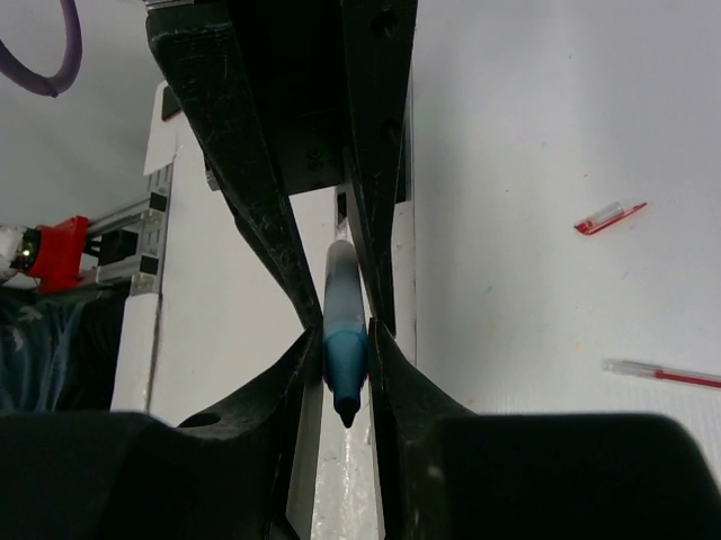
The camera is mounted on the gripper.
between the spot at (555, 106) and the spot at (88, 159) which is further from camera
Of the spot at (555, 106) and the spot at (88, 159), the more remote from the camera is the spot at (88, 159).
What's the distance from my viewpoint to the spot at (607, 162)?
The z-distance from the camera to the spot at (607, 162) is 35.3 centimeters.
distance camera the spot at (465, 342)
In camera coordinates, the spot at (465, 342) has a depth of 39.7 centimeters.
The spot at (68, 363) from the spot at (427, 190), distance?
The distance of the spot at (68, 363) from the spot at (427, 190) is about 90.8 centimeters.
